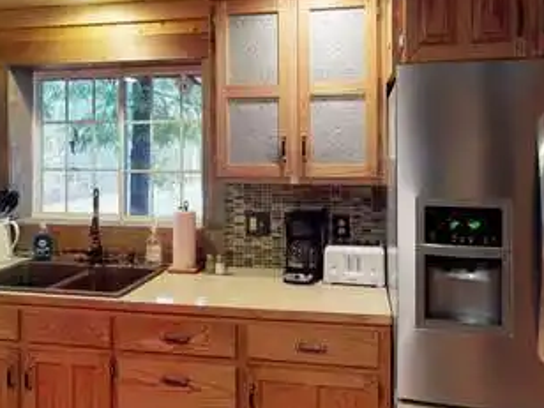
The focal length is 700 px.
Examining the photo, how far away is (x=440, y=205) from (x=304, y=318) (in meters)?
0.70

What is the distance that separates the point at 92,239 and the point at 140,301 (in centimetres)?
89

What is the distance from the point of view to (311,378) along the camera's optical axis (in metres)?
2.53

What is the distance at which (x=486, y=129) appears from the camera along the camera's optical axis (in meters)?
2.04

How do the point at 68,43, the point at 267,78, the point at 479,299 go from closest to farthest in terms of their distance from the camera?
the point at 479,299
the point at 267,78
the point at 68,43

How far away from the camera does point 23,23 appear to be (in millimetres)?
3544

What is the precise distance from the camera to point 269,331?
2.56m

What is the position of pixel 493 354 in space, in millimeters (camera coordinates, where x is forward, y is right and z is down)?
(2042, 649, 441)

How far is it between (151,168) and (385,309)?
5.32ft

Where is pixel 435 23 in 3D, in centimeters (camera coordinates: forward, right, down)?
(244, 56, -62)

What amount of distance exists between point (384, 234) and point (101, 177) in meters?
1.54

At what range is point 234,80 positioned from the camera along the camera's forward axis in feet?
9.81

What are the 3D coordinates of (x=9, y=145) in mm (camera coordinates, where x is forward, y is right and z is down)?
(3662, -1366, -301)

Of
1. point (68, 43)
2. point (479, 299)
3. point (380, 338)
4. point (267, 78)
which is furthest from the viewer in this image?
point (68, 43)

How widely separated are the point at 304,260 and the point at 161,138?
3.55ft

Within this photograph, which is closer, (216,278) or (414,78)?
(414,78)

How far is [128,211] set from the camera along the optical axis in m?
3.66

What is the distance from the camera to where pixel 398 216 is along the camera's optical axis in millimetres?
2199

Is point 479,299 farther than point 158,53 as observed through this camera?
No

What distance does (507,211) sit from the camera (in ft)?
6.62

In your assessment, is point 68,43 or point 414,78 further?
point 68,43

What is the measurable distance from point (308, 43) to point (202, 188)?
0.96 m

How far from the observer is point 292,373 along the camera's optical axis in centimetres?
255
